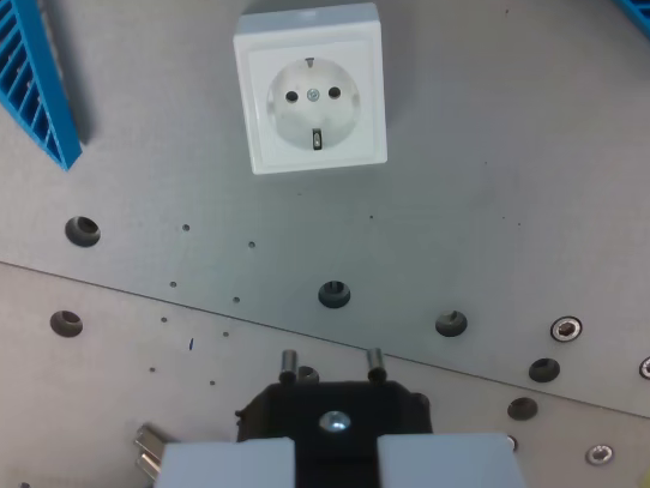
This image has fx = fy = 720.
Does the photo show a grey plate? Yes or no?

yes

